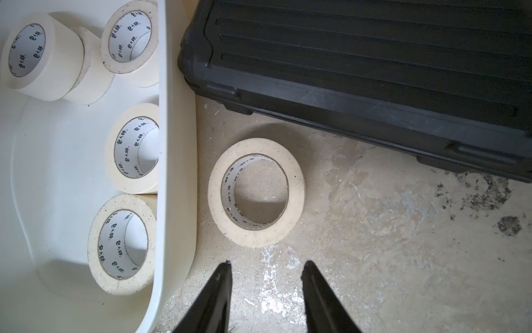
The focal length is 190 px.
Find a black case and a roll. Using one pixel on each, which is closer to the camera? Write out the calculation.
Black case: pixel (409, 77), depth ≈ 15.0 cm
Roll: pixel (250, 234), depth ≈ 20.5 cm
Depths: 15.0 < 20.5
Closer to the camera: black case
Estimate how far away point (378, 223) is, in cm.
20.9
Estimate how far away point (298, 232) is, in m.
0.23
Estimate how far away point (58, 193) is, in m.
0.32
